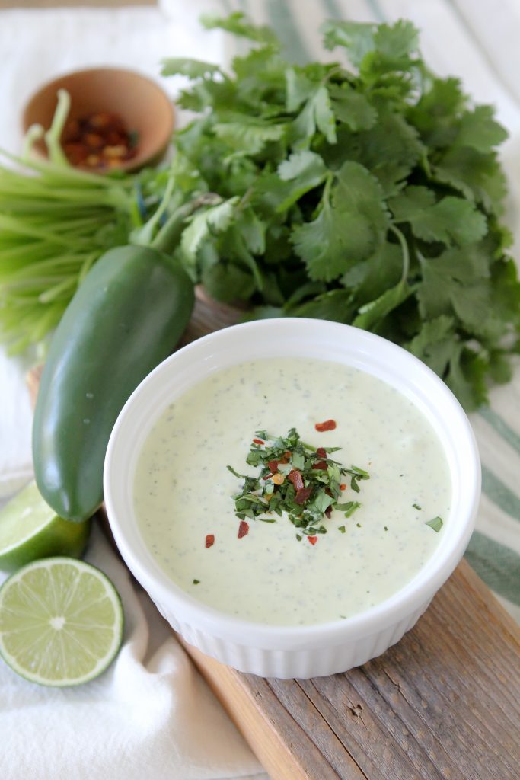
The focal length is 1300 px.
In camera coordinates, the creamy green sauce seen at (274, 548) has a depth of 39 cm.
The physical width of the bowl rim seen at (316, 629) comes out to 11 cm.
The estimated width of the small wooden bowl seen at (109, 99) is 7 cm.
